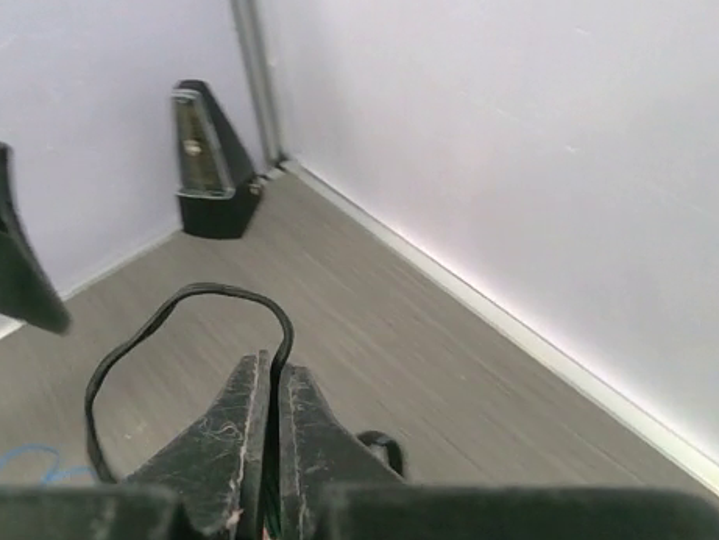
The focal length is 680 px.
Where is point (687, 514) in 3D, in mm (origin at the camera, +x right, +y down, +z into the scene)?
(17, 13, 36)

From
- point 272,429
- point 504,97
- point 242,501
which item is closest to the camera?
point 242,501

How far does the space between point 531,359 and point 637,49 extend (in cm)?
34.0

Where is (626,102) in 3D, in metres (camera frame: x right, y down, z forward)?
(0.198, -0.125, 0.534)

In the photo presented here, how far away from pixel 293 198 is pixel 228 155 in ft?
0.42

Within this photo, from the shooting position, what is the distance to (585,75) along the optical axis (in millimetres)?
550

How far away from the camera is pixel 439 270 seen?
2.730 feet

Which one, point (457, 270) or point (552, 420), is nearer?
point (552, 420)

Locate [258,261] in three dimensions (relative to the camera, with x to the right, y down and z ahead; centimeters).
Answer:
(-13.3, -1.1, 86.8)

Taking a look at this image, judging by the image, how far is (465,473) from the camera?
0.65m

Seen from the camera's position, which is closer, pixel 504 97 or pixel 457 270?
pixel 504 97

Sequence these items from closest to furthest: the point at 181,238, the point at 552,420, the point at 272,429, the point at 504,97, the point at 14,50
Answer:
the point at 272,429 → the point at 504,97 → the point at 552,420 → the point at 14,50 → the point at 181,238

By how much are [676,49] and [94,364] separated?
0.65 metres

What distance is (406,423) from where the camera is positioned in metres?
0.69

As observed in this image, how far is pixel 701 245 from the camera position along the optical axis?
54.7 cm

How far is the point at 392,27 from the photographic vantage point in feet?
2.29

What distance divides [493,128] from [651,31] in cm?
18.5

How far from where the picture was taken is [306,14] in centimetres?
80.6

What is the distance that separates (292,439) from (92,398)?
2.304ft

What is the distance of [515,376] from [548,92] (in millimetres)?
291

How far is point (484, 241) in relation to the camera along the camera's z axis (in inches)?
29.78

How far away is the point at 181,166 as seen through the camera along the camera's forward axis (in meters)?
0.85

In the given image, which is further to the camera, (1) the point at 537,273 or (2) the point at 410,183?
(2) the point at 410,183
